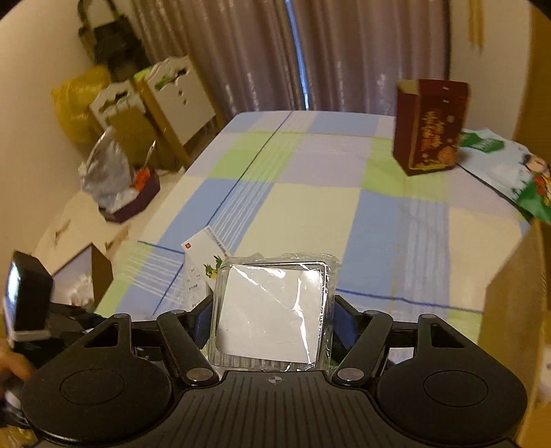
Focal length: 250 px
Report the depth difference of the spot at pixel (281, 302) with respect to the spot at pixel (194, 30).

-98.7 cm

